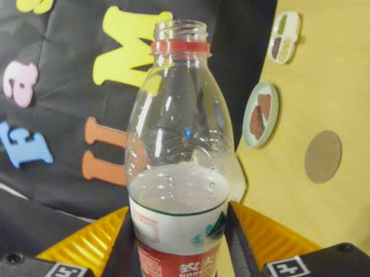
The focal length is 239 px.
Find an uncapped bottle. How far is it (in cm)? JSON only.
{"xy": [179, 163], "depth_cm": 10.4}
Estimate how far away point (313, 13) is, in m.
0.475
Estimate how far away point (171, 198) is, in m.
0.103
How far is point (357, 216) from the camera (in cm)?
21.9
